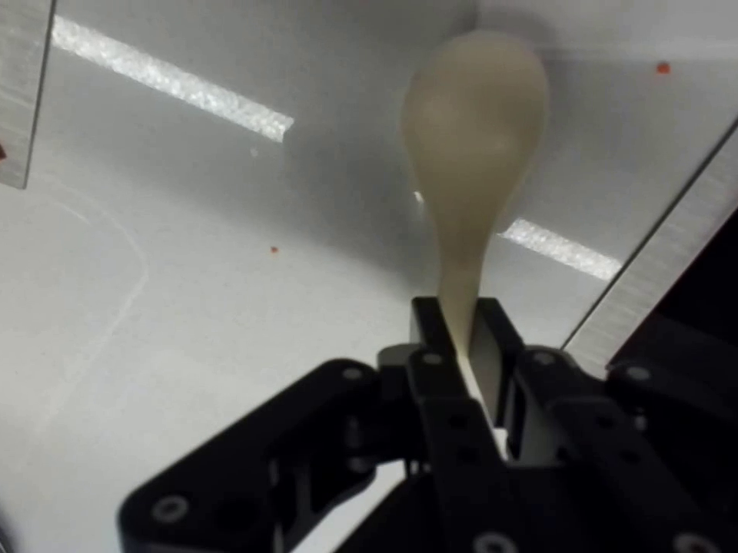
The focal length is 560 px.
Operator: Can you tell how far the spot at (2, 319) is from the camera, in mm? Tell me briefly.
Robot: It's about 189 millimetres away.
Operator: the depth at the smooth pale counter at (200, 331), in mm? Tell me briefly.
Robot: Roughly 191 millimetres.
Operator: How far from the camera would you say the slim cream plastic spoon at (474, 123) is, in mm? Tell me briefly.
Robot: I'd estimate 145 millimetres.
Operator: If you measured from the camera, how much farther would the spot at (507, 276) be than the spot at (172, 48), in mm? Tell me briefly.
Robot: Estimated 36 millimetres.
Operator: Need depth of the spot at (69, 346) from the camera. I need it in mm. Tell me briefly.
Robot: 194 millimetres or so.
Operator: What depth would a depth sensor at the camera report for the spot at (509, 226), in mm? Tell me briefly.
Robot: 175 millimetres or so.
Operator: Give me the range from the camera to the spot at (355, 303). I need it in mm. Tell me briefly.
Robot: Depth: 187 millimetres.
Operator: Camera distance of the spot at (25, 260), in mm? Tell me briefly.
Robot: Approximately 178 millimetres.
